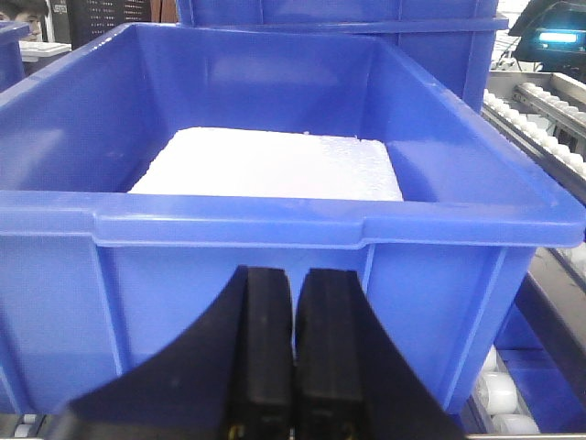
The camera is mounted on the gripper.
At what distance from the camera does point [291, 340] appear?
Approx. 0.090 m

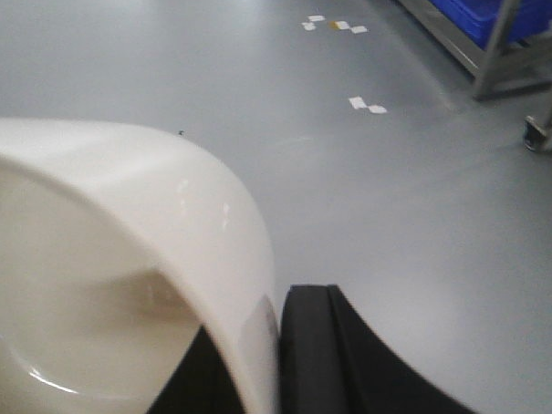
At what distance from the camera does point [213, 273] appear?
Approx. 0.128 m

